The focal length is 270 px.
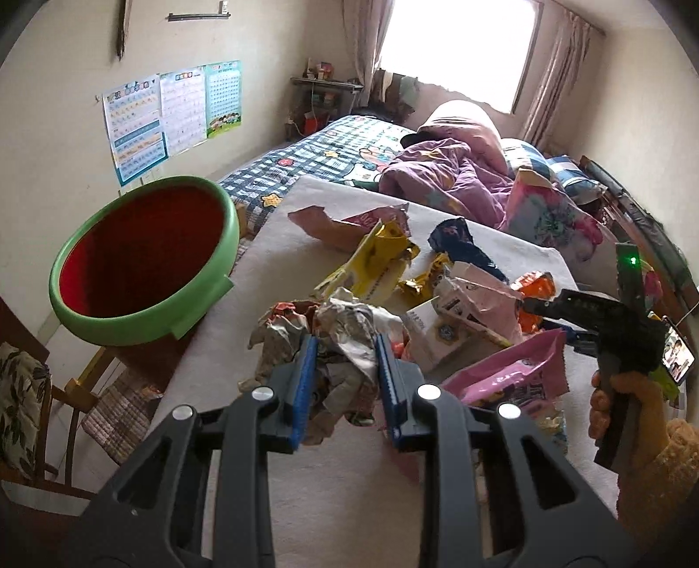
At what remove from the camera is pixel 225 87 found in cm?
144.0

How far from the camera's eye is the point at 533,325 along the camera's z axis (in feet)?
0.856

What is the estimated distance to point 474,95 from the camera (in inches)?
79.33

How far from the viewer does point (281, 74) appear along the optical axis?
6.347 ft

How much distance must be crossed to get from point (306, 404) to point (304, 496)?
5.20 inches

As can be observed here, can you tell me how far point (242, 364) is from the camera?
0.689 feet

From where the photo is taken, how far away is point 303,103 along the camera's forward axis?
7.982 feet

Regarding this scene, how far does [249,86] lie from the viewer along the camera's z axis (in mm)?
1666

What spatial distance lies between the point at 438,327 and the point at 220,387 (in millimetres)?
190

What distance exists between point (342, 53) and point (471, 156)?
2.046 metres

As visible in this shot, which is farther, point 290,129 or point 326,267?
point 290,129

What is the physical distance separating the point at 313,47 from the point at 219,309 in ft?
10.392

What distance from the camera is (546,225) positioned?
0.675 metres

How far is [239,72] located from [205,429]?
2.313m

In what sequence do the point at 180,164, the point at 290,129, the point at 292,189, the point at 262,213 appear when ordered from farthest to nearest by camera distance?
1. the point at 290,129
2. the point at 180,164
3. the point at 262,213
4. the point at 292,189

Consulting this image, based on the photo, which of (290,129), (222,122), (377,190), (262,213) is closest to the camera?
(262,213)

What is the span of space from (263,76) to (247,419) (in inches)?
101.50

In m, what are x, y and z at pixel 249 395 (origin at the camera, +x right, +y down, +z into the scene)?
(-0.030, 0.034, 0.074)

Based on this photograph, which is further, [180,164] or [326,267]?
[180,164]

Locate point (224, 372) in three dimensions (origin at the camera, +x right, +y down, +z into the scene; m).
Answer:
(-0.104, 0.074, 0.201)

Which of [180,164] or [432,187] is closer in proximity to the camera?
[432,187]

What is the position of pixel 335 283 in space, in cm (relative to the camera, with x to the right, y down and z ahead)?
(-1.1, 0.0, 22.6)

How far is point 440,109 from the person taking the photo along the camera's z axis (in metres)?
1.691
